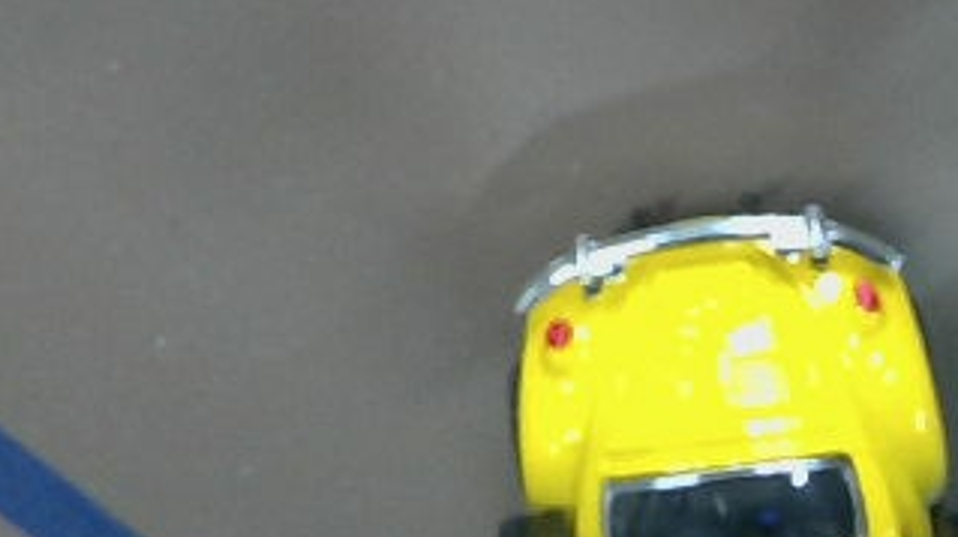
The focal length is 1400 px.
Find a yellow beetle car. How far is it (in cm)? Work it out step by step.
Location: (728, 406)
Edge pixels: (571, 529), (931, 505)
Size in pixels = sqrt((931 - 571)^2 + (529 - 505)^2) = 361 px
Physical size ≈ 3.7 cm
Depth = focal length * physical size / size in pixels = 1400 * 3.7 / 361 = 14.3 cm
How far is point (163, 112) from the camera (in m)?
0.152
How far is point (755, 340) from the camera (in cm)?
14.0
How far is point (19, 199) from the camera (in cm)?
15.5
